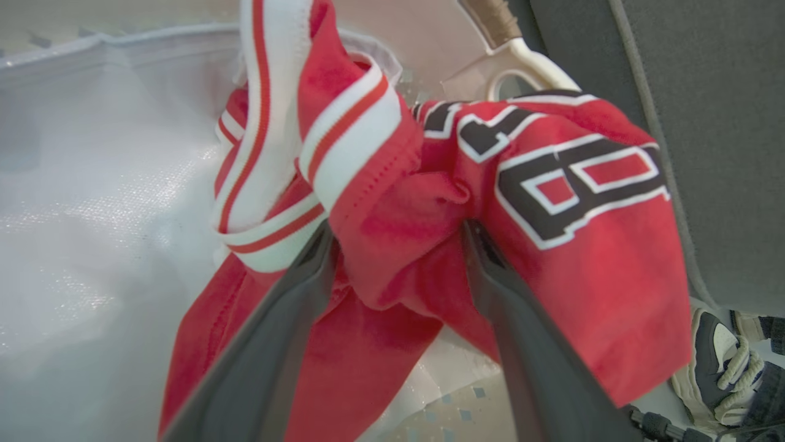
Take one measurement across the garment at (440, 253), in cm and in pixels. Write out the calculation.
True size ≈ 15.9 cm
Edges: (215, 209), (687, 303)
Size in the image = sqrt((687 - 215)^2 + (303 - 209)^2) = 481 px
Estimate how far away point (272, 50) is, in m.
0.084
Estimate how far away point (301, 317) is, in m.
0.073
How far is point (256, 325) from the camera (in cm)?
6.5
